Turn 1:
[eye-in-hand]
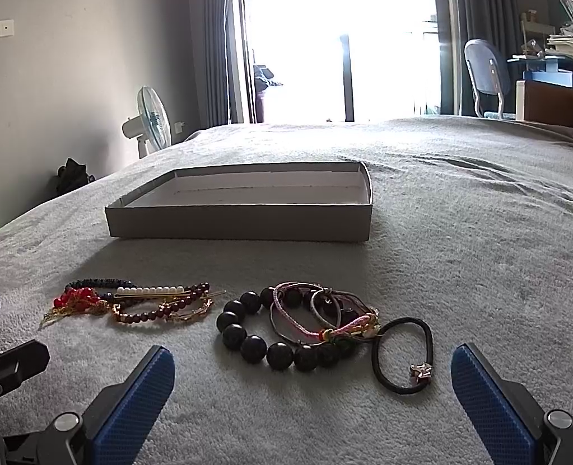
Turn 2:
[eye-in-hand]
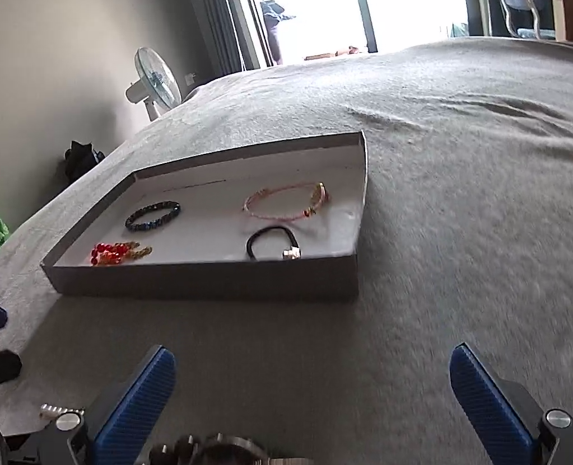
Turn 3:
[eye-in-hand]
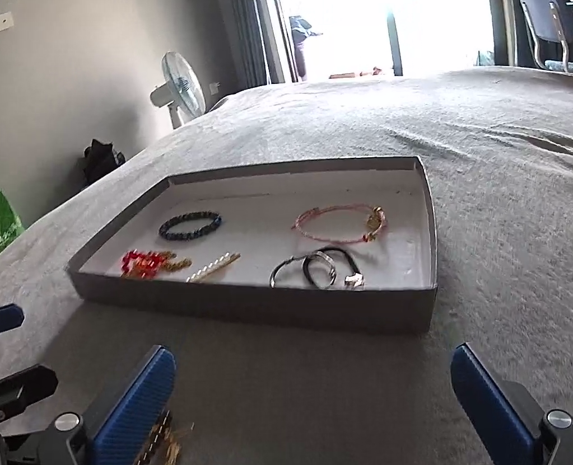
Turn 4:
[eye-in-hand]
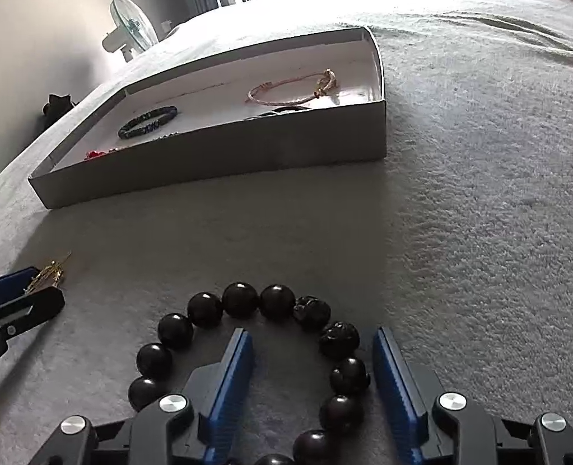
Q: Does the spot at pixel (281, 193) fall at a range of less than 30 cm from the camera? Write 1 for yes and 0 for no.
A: 1
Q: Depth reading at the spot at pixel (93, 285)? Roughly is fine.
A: 17 cm
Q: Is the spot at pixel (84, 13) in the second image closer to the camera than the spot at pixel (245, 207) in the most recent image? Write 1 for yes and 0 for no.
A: 0
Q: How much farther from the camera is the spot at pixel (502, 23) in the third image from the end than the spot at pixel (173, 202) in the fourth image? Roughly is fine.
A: 134 cm
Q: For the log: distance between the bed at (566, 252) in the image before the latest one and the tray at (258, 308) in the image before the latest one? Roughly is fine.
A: 23 cm
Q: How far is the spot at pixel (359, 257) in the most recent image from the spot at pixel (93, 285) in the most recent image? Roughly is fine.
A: 14 cm
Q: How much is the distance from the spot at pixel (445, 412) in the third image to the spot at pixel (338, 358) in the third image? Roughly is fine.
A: 7 cm
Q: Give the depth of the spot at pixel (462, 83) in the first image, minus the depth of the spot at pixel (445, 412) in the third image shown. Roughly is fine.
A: 193 cm
